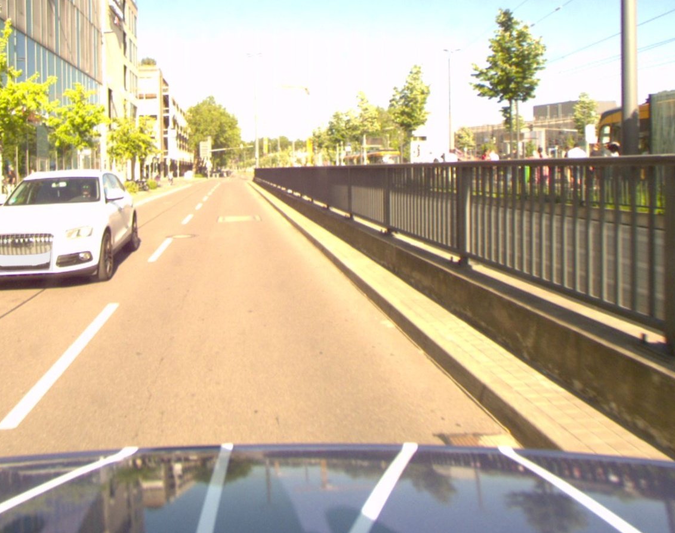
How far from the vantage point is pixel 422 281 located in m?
6.02

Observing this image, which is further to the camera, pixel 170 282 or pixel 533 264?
pixel 170 282

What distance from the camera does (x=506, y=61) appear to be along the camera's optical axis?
726 inches

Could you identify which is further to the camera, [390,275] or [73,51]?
[73,51]

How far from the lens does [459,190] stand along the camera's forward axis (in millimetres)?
5364

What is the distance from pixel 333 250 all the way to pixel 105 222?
13.0 feet

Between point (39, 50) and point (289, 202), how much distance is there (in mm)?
20025

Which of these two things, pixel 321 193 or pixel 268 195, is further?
pixel 268 195

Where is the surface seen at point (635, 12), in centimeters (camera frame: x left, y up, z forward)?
(-687, 604, 1364)

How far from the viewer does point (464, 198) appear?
534 cm

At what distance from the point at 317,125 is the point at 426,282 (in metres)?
52.9

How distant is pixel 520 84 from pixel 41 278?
52.8 ft

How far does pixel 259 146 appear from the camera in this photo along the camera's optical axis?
2429 inches

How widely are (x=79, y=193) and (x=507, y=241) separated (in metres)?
7.86

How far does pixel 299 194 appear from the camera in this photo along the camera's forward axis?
1782 centimetres

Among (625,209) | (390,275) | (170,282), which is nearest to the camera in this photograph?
(625,209)

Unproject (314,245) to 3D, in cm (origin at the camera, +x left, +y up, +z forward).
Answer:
(52, 40, 1053)

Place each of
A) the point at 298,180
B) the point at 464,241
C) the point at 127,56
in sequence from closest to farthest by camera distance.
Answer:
the point at 464,241 < the point at 298,180 < the point at 127,56

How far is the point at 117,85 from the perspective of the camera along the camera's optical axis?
46495mm

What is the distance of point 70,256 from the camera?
21.6 ft

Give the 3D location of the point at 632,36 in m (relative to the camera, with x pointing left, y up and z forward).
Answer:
(-6.78, 5.49, 13.72)

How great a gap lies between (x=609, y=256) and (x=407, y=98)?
26.7m

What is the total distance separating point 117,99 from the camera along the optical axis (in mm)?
46887
